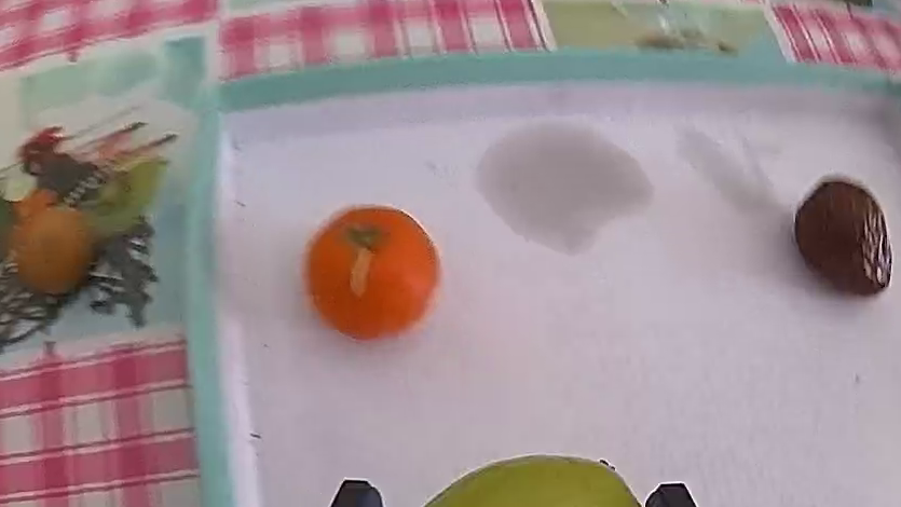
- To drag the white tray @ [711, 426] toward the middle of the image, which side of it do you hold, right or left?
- left
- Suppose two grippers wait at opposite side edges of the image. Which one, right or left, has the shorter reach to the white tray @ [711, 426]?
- right
